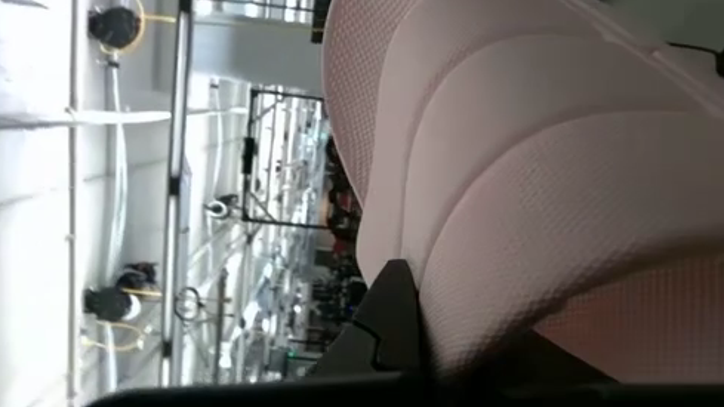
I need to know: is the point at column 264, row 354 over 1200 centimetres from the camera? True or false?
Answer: false
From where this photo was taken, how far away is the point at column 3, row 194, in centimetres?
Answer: 278.0 centimetres
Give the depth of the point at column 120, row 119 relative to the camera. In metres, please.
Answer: 3.566 metres
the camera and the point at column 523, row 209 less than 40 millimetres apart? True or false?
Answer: false
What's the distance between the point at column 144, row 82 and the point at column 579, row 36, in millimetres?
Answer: 4394 millimetres
